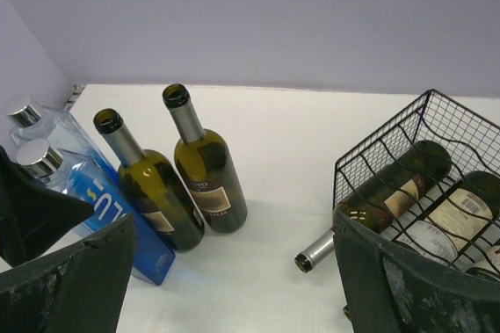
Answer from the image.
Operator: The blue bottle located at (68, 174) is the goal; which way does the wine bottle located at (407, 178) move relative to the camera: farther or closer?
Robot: closer
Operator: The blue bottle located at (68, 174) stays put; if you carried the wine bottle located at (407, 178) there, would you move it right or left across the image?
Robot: left
